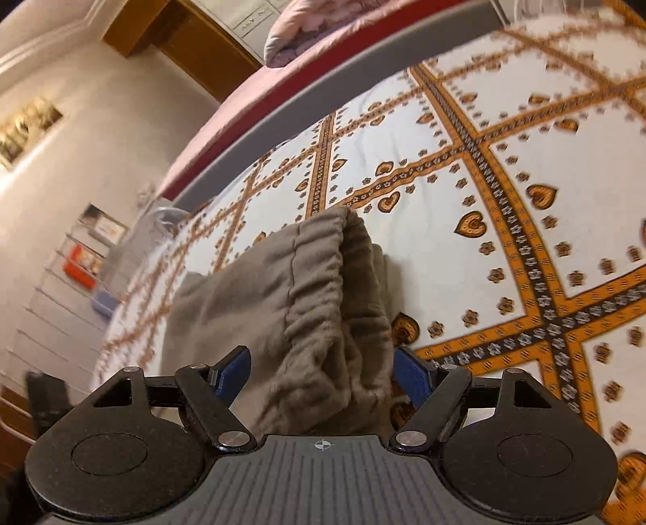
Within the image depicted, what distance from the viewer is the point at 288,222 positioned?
0.424 meters

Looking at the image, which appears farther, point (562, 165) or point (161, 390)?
point (562, 165)

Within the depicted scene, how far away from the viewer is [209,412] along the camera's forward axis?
0.216 ft

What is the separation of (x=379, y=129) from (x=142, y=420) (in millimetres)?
446

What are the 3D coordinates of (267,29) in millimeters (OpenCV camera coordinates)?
(-664, -3009, 2651)

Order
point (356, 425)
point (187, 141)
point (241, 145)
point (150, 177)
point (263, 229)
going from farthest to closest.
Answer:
point (187, 141) > point (150, 177) > point (241, 145) > point (263, 229) > point (356, 425)

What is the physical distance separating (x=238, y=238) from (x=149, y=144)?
3357 millimetres

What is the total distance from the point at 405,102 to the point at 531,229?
31.9 centimetres

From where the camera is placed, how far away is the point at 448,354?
183mm

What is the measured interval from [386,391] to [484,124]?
0.289 m

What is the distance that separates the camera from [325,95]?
94.7 cm

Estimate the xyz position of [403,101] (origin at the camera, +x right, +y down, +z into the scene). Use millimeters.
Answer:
(127, -280, 402)

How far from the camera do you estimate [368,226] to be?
303 mm

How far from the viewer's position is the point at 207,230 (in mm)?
674

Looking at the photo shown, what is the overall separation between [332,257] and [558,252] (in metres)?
0.158

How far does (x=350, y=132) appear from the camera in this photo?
452 millimetres

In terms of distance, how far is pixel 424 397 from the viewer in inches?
3.52

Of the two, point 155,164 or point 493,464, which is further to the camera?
point 155,164

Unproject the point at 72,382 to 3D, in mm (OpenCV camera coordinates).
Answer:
(-1951, 800, 1653)

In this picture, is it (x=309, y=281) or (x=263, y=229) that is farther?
(x=263, y=229)

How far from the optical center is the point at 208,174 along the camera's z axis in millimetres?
1261

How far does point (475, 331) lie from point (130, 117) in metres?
4.007

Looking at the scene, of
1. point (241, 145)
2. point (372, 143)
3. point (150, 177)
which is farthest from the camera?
point (150, 177)
